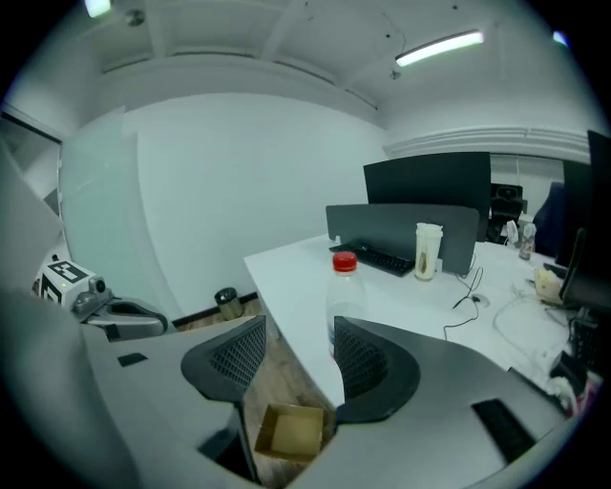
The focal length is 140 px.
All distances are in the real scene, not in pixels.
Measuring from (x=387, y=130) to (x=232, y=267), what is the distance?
3.934 m

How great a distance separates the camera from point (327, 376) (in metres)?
0.217

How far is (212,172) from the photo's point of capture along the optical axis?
122.1cm

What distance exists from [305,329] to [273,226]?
142.1 cm

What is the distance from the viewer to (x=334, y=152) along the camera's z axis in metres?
1.871

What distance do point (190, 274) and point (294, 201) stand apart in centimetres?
143.5

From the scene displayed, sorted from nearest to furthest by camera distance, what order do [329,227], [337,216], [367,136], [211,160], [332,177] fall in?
[337,216], [329,227], [211,160], [332,177], [367,136]

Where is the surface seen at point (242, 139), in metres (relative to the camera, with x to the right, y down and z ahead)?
(-0.657, -1.140, 1.275)

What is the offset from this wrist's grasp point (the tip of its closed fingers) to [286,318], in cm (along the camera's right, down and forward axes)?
(-4.0, 15.4, 28.1)

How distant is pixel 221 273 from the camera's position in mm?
1449

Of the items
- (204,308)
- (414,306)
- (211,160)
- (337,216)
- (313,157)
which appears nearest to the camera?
(414,306)

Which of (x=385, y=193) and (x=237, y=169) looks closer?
(x=385, y=193)

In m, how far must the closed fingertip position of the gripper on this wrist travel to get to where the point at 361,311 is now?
0.115

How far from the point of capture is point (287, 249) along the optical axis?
3.246ft

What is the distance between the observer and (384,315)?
0.334 metres

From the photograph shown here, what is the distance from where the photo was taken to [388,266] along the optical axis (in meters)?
0.534

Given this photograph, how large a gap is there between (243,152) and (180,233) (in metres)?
1.061

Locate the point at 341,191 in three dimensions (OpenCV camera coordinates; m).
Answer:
(0.562, -0.815, 2.035)

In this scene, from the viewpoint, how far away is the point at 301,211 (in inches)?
70.03

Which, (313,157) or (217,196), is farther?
(313,157)

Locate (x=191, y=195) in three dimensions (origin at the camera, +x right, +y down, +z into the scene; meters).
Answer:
(-1.101, -0.502, 1.171)

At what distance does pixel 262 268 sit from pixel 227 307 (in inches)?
37.22

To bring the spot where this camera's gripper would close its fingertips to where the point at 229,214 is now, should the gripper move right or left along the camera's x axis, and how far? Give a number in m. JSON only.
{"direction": "left", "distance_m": 0.758}

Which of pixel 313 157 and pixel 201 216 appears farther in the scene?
pixel 313 157

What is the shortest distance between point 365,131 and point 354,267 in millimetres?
3081

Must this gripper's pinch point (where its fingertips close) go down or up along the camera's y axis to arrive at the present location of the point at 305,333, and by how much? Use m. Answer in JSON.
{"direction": "down", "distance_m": 0.165}

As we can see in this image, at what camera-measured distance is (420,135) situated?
6.052ft
